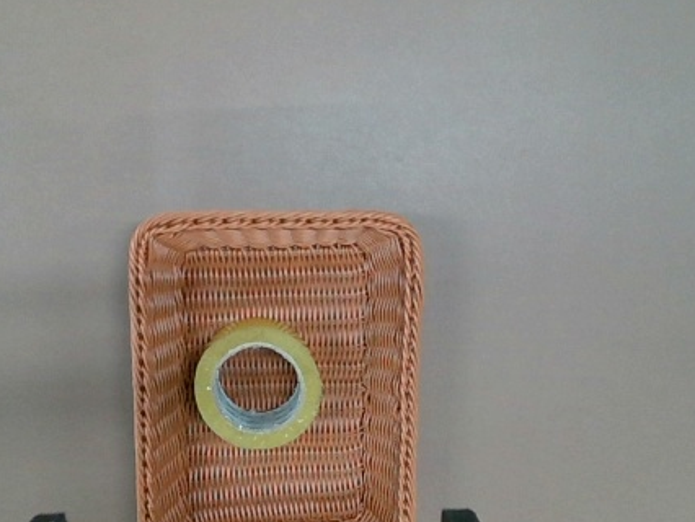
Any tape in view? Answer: yes
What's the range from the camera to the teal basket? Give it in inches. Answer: teal basket not found
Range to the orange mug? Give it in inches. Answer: no orange mug visible
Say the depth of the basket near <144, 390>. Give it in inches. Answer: 20.5 inches
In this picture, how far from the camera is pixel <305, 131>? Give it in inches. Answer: 22.5 inches
